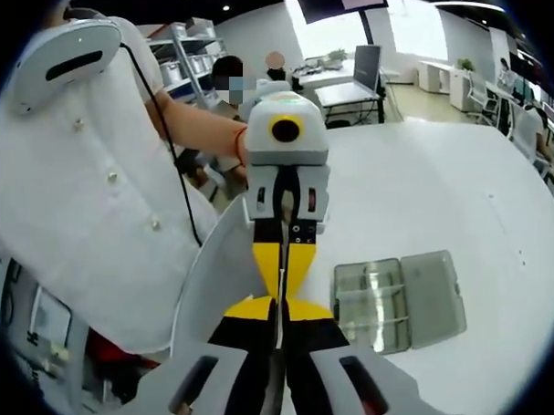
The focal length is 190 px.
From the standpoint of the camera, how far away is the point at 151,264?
0.193 meters

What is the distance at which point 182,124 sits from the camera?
30.9 cm

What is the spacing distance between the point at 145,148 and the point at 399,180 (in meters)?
0.561

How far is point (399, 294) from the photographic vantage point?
9.78 inches

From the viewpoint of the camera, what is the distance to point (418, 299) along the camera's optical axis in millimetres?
223

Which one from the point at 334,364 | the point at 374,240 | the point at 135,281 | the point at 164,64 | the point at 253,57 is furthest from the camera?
the point at 253,57

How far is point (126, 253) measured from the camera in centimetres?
16.5

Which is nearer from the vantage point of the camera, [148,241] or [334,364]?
[334,364]

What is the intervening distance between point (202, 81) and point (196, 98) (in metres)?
0.405

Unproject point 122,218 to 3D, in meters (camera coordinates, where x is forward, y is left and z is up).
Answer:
(0.167, 0.175, -0.011)

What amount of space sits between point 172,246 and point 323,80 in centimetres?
214.8

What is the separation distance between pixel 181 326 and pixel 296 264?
0.192 m

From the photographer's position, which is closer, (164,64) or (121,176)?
(121,176)

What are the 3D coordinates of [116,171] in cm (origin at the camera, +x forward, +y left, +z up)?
(16.6, 18.9, 4.4)

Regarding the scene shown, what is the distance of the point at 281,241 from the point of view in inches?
6.00

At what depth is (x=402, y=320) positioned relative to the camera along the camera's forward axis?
0.214 m

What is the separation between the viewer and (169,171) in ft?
0.832

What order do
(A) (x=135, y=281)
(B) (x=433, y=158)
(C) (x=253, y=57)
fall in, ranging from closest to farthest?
(A) (x=135, y=281)
(B) (x=433, y=158)
(C) (x=253, y=57)

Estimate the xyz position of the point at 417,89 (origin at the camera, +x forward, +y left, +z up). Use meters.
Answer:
(2.951, -3.241, 2.767)

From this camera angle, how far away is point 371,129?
0.663 m

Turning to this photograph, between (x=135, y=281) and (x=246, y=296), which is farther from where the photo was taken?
(x=246, y=296)

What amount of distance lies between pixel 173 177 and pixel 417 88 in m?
5.205

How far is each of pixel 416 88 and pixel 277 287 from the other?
5.344 m
